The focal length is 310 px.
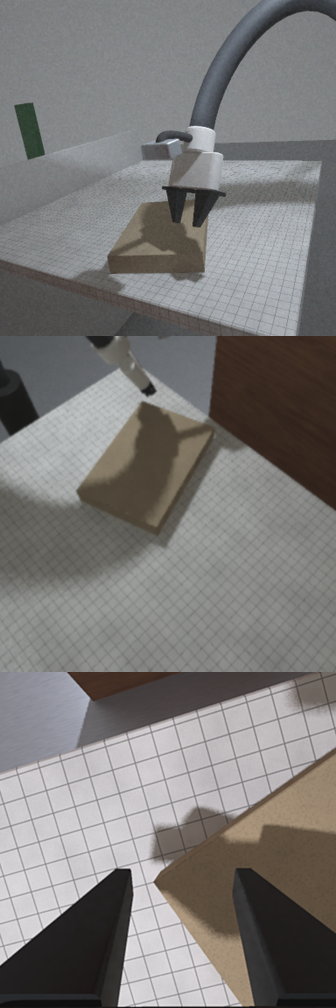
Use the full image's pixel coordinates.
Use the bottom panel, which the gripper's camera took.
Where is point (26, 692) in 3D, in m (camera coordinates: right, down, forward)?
(-0.403, -0.419, 0.901)

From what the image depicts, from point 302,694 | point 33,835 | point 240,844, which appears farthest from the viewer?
point 33,835

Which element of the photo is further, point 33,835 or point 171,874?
point 33,835

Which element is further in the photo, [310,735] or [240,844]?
[310,735]

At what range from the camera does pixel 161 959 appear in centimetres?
21.3

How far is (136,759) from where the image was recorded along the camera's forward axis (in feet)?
0.67

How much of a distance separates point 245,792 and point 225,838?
0.157ft

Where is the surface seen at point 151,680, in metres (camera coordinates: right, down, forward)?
(-0.045, -0.435, 0.857)

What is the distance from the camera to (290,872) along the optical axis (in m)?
0.17

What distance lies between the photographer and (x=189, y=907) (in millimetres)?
172

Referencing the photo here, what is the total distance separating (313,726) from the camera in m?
0.19

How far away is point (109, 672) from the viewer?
29.79 inches

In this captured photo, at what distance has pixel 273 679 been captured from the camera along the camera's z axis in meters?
0.83

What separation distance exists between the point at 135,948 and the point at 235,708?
0.561 ft

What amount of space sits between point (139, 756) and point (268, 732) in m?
0.08

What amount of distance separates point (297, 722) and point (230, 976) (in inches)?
6.19

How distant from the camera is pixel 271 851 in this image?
0.543 ft
